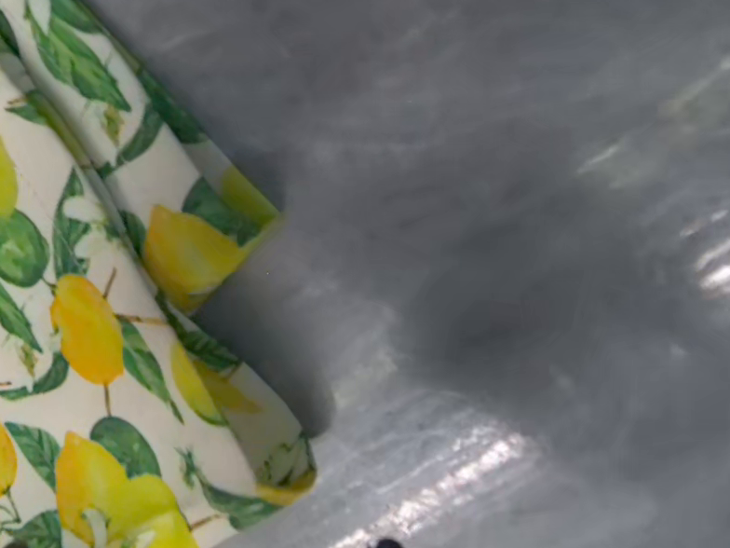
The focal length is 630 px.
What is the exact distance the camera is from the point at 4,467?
0.464ft

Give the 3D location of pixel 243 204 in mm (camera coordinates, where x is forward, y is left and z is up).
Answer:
(119, 24, 13)

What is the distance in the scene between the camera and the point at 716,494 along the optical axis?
124mm

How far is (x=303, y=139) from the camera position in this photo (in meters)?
0.116

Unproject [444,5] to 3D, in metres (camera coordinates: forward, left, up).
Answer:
(0.105, -0.012, 0.041)

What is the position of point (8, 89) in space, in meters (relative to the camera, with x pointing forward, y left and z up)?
(0.112, 0.072, 0.035)

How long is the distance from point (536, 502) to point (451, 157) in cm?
6.2

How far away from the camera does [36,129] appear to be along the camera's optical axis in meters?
0.115

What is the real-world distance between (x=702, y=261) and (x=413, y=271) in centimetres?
4.2

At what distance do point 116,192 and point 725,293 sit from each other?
104 mm

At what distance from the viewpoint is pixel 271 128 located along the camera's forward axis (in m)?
0.116

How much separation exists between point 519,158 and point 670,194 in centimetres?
2.1

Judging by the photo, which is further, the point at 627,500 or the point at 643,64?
the point at 627,500

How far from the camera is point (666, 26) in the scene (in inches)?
4.00

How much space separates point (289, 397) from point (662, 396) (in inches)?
2.53

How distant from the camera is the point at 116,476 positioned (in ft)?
0.438

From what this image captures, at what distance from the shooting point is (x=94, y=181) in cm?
11.7

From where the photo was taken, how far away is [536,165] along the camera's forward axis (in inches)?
4.36

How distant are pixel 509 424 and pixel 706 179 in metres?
0.049
